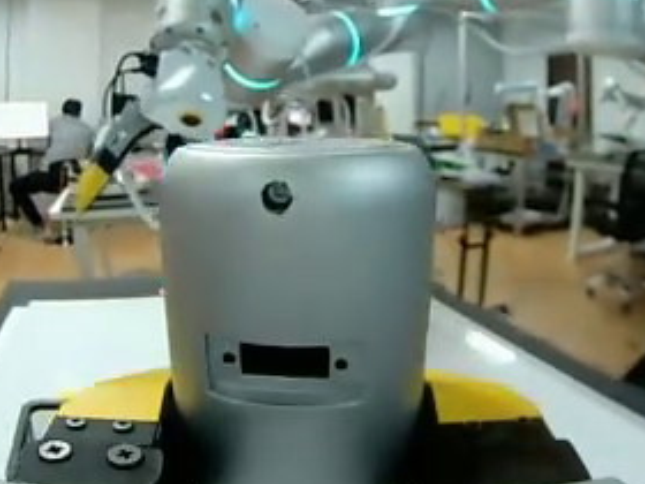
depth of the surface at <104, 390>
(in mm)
About 90 millimetres
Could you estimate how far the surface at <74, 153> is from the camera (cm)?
About 365.5 centimetres
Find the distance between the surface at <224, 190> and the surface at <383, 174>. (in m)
About 0.025 metres
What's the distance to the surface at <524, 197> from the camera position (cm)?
About 445.2 centimetres
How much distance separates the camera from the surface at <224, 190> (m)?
About 0.075 metres
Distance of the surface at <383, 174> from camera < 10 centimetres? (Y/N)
Y
